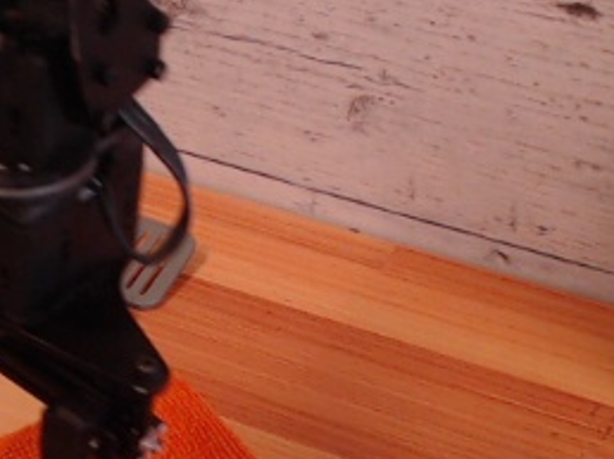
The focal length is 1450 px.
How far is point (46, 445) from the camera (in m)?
0.375
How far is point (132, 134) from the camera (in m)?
0.355
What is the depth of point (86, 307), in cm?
36.9
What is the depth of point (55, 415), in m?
0.365
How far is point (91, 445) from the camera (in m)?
0.367
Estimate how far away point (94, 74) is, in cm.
31.7
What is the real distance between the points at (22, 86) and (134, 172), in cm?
5.6
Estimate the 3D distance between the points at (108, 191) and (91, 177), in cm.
1.0
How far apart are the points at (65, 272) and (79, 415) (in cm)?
3.6
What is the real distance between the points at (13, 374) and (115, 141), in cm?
7.2
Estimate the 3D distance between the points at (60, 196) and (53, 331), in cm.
3.5
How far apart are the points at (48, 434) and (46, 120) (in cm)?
8.6
